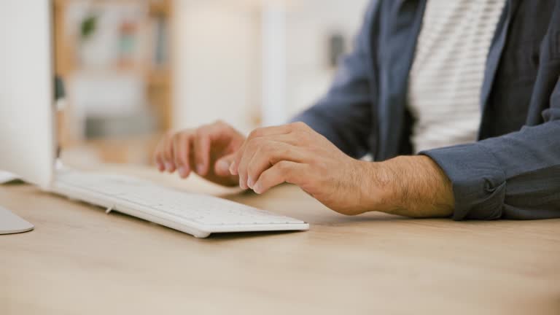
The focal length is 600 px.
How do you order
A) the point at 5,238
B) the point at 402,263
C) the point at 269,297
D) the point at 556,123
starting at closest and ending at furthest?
the point at 269,297 → the point at 402,263 → the point at 5,238 → the point at 556,123

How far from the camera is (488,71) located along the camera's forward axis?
0.96 m

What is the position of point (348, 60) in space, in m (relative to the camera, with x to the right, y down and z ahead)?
(0.16, -0.22, 1.36)

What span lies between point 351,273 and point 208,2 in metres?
3.62

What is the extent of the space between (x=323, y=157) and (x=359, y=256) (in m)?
0.15

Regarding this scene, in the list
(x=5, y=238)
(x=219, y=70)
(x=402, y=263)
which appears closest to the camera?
(x=402, y=263)

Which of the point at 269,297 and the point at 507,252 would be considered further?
the point at 507,252

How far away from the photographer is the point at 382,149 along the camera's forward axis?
4.04 ft

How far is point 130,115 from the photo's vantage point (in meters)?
3.06

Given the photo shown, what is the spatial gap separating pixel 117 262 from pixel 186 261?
0.19 feet

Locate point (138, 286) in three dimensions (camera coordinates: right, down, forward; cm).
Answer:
(-10, 9, 43)

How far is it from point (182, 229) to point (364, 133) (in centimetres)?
78

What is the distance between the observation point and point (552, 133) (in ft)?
2.29

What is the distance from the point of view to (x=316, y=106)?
1254mm

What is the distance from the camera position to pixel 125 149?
3.02 metres

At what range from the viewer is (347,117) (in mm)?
1280

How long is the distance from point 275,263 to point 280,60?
3.83 meters

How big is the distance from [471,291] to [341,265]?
0.36ft

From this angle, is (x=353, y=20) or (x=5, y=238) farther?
(x=353, y=20)

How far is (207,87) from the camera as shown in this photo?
3.95m

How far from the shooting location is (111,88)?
323 centimetres

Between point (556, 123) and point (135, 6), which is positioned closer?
point (556, 123)

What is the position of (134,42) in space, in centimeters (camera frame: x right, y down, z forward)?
(-72, -57, 296)
